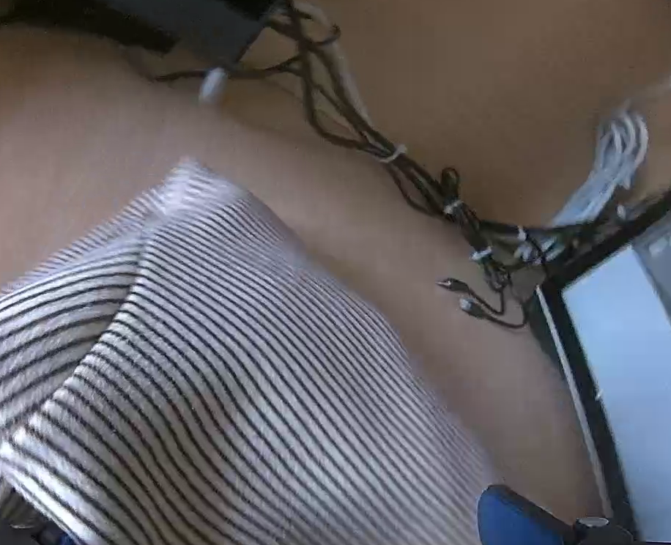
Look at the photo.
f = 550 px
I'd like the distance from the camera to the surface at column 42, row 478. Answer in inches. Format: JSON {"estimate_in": 3.7}
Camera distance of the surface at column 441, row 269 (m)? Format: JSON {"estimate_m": 0.417}
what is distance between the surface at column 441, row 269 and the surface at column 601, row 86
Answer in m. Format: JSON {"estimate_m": 0.228}
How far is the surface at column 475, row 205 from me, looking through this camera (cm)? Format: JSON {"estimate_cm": 51.1}
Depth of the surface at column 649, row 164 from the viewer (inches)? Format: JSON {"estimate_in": 18.5}
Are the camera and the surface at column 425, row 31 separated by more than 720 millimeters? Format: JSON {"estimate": false}
